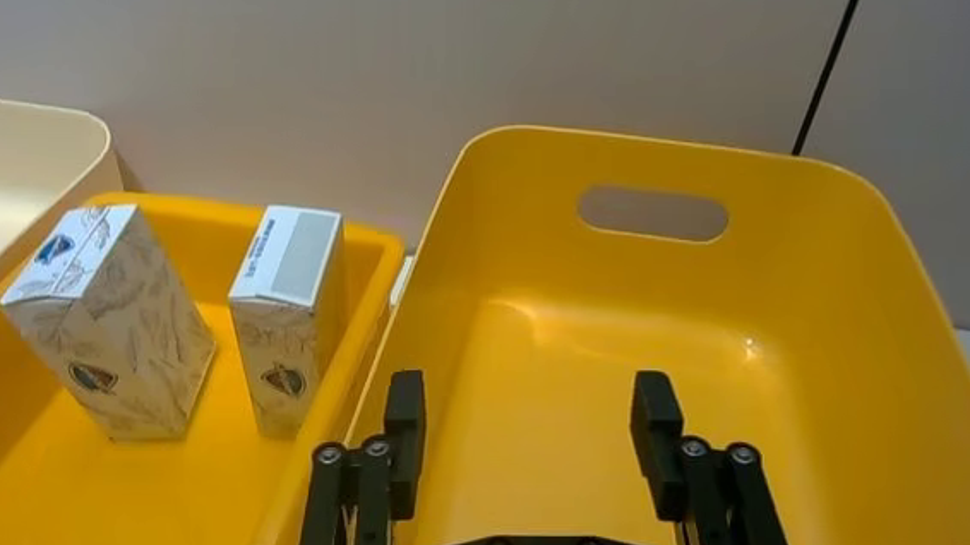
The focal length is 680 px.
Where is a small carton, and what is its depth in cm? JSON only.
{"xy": [100, 304], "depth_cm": 27.2}
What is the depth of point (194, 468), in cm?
32.0
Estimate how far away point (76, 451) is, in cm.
32.4
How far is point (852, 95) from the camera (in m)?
0.333
